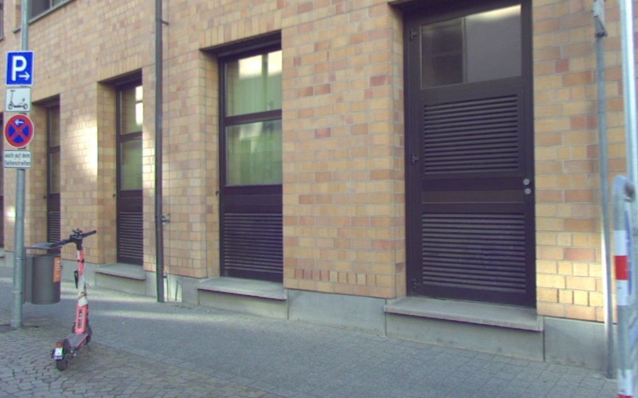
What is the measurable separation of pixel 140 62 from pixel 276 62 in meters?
2.45

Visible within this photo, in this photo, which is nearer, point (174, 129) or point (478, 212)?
point (478, 212)

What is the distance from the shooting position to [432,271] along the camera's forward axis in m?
5.99

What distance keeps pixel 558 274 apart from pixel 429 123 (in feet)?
6.68

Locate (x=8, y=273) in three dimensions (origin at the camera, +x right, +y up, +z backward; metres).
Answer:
(-6.90, -1.62, -12.44)

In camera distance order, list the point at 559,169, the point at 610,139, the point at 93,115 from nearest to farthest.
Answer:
the point at 610,139 < the point at 559,169 < the point at 93,115

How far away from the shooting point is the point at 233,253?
7.90 m

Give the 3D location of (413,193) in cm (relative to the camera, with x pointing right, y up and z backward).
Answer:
(105, 6, -622)

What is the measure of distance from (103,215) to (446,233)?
640cm

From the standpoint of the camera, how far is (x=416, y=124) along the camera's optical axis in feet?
20.3

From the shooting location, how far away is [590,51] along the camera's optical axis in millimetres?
4825

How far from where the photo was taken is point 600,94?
479 cm

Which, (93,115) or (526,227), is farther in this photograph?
(93,115)

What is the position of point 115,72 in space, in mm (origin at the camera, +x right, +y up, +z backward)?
(-3401, 2068, -9311)

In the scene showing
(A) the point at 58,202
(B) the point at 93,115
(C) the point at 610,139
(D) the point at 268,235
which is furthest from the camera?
(A) the point at 58,202

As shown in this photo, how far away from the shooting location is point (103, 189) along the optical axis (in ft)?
32.2

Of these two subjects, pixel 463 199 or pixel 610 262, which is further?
pixel 463 199

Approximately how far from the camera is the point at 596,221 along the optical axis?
15.8 feet

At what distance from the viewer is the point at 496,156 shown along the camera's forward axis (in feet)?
18.7

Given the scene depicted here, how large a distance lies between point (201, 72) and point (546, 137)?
15.5 ft

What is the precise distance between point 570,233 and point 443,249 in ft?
4.54

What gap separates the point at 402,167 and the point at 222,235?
3.02m

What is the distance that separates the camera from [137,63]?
880cm
